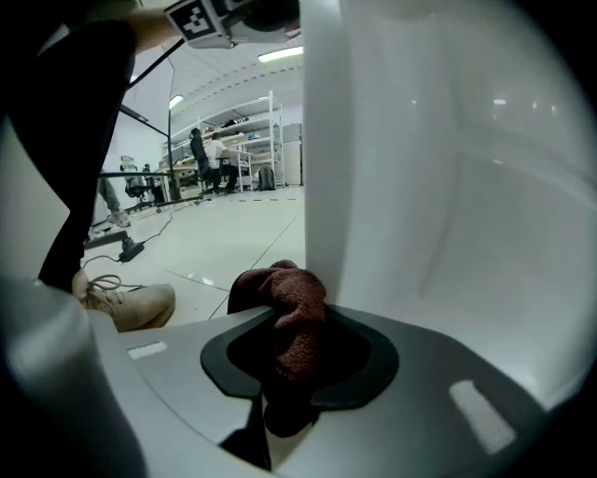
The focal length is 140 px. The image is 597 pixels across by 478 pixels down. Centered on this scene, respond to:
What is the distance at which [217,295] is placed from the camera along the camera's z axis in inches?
9.62

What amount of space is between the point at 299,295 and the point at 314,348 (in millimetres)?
35

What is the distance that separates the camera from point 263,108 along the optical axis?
7.898 ft

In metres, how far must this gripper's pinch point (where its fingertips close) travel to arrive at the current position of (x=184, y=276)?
0.35

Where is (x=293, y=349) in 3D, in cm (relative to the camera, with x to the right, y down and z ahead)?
(-0.4, 6.9, 7.0)

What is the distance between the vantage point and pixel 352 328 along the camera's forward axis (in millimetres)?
65

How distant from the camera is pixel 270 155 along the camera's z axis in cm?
263.6

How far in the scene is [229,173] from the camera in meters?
2.32

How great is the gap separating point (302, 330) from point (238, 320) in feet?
0.13

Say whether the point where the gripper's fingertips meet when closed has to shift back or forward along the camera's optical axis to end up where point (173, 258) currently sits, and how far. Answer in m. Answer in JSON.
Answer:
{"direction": "forward", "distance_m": 0.263}

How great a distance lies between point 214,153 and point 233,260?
2.44 meters

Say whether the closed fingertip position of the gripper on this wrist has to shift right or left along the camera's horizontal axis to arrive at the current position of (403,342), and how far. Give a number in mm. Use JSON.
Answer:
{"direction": "right", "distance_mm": 53}

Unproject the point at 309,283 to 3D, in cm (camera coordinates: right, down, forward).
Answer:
(0.6, 3.4, 9.6)

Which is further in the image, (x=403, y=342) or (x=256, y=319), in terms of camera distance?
(x=256, y=319)

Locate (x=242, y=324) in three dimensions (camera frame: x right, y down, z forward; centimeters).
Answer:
(-3.2, 5.0, 6.7)

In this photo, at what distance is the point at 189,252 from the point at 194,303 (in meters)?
0.27

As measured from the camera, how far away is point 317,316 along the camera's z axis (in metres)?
0.08

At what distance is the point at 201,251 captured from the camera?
414 mm

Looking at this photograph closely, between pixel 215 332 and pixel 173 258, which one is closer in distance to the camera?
pixel 215 332

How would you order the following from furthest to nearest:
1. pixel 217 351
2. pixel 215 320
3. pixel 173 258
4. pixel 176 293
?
pixel 173 258 > pixel 176 293 > pixel 215 320 > pixel 217 351

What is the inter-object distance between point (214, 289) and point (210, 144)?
2740 millimetres

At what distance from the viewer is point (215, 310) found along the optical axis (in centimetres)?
21.0

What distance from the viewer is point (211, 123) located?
2.61m

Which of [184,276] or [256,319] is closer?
[256,319]

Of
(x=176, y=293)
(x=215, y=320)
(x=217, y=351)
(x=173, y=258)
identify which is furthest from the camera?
(x=173, y=258)

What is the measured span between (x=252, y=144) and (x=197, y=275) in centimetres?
316.4

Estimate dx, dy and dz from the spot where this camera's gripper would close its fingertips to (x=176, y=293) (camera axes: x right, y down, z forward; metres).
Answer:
(-0.264, 0.077, 0.129)
